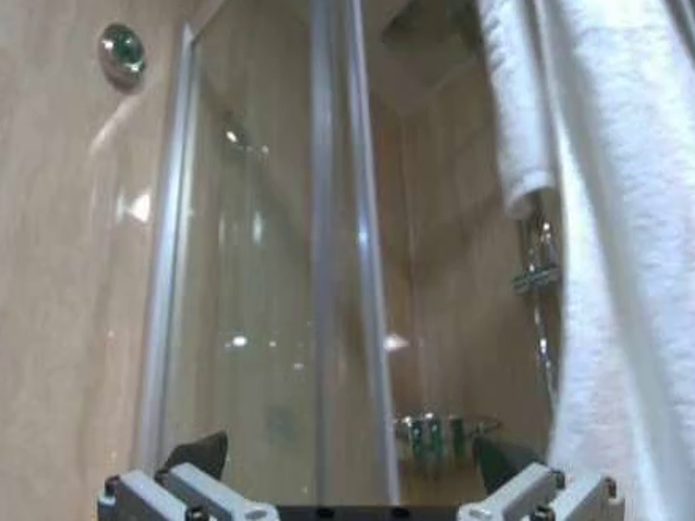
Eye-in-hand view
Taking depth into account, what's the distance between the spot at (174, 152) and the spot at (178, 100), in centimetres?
10.1 centimetres
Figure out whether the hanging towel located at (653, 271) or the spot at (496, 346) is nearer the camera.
The hanging towel located at (653, 271)
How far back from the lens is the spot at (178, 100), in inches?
42.2 inches
